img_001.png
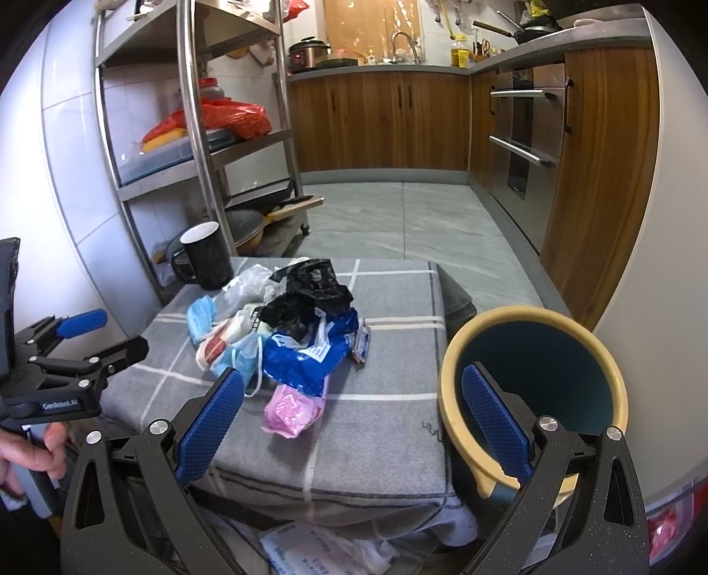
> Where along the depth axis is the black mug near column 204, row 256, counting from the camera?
Roughly 44.0 cm from the viewpoint.
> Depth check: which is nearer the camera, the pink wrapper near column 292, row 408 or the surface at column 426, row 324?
The pink wrapper near column 292, row 408 sits closer.
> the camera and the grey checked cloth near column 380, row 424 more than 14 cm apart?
Yep.
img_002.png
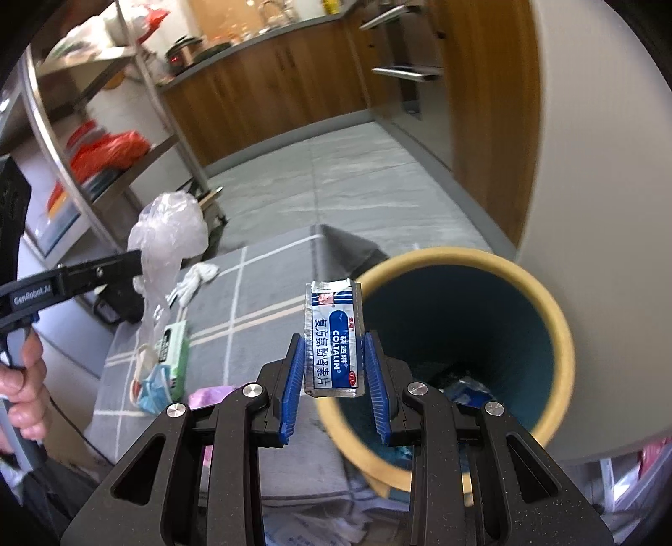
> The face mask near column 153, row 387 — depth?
Roughly 24.6 cm.
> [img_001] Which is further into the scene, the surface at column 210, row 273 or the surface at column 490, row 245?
The surface at column 490, row 245 lies farther out.
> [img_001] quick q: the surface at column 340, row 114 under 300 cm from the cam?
Yep.
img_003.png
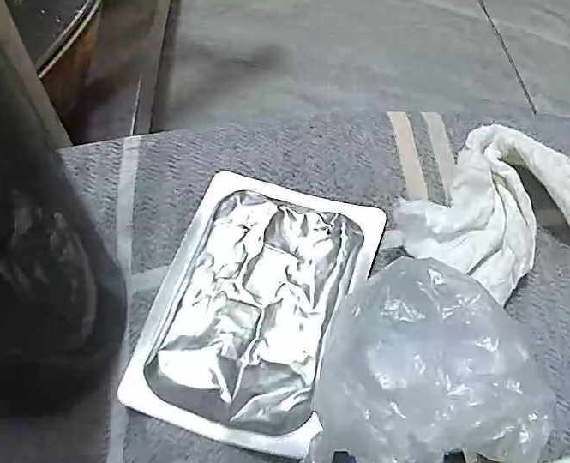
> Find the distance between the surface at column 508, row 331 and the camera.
It's roughly 12.3 cm from the lens.
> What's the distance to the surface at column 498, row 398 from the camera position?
I'd say 11.3 cm.
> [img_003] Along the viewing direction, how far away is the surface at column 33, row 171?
12.4 cm from the camera.
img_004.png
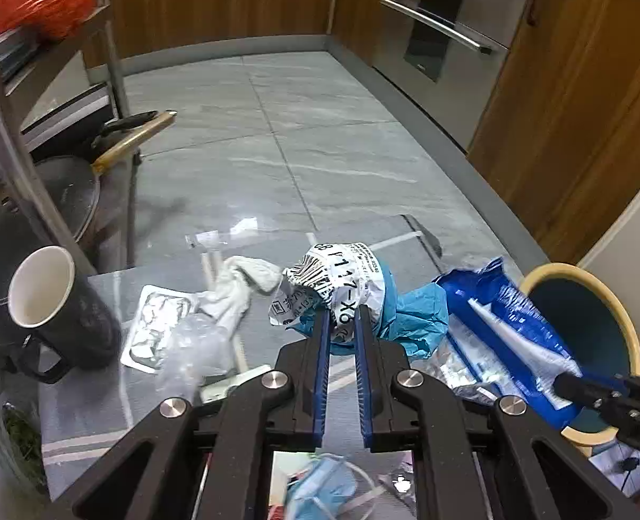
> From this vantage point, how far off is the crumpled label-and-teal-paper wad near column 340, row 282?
Its depth is about 12.4 cm.
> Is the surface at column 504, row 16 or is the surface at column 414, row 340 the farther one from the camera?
Probably the surface at column 504, row 16.
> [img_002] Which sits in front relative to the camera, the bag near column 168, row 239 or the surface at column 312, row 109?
The bag near column 168, row 239 is closest.
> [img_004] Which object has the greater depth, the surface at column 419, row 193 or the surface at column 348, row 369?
It's the surface at column 419, row 193.
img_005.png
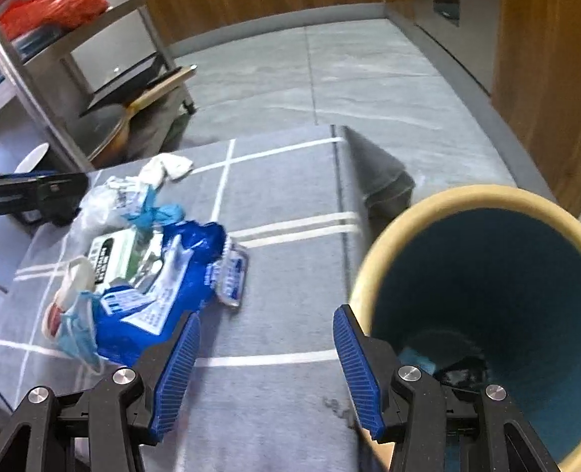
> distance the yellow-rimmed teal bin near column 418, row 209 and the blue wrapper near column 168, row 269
About 21.0 cm apart.
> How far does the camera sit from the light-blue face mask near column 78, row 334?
Its depth is about 21.2 cm.
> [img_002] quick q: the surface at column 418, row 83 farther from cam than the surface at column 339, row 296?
Yep.
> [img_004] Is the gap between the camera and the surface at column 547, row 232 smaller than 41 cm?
Nope.
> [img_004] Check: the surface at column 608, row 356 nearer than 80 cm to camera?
Yep.
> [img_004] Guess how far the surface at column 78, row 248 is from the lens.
32.0 cm, roughly.
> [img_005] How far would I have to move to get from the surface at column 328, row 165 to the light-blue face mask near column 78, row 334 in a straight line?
They're about 30.2 cm apart.
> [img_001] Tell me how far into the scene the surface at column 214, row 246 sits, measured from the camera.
About 44.7 cm.
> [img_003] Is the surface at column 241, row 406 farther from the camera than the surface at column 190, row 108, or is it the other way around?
The surface at column 190, row 108, it's more distant.
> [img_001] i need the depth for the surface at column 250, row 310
The camera is 40.5 cm from the surface at column 250, row 310.
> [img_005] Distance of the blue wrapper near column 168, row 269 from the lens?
Looks like 23.8 cm.
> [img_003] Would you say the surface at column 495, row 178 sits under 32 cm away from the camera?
Yep.
